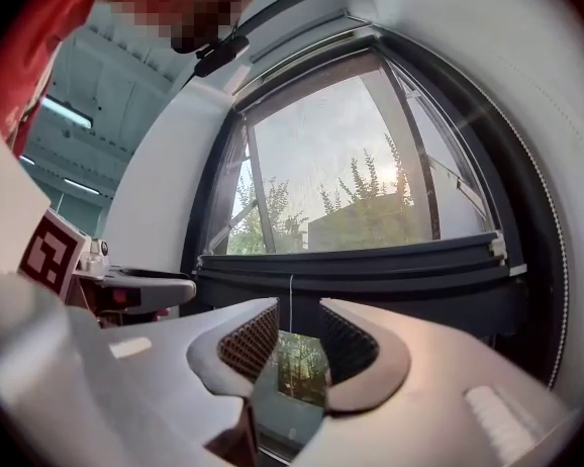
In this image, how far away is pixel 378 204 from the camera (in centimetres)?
48.2

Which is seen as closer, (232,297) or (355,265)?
(355,265)

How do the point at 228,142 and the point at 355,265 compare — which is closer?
the point at 355,265

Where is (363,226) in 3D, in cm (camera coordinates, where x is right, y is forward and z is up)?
(25.2, 51.4, 2.2)

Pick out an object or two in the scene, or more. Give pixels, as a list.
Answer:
- cord (291, 305)

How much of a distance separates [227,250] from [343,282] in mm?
485

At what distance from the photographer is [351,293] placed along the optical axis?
0.194 metres

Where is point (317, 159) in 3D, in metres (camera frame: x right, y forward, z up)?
(0.101, 0.566, 0.294)

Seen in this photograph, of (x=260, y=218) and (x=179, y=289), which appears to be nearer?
(x=179, y=289)

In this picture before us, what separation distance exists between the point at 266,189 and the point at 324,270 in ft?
1.924

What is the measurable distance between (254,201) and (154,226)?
42.1 centimetres

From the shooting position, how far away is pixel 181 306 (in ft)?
1.314

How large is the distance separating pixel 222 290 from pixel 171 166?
429mm

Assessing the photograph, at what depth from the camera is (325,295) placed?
21.2 cm

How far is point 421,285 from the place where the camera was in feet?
0.492

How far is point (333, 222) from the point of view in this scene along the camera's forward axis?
0.568 meters

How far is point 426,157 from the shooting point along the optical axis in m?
0.340

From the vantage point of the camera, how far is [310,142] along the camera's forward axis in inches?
22.30
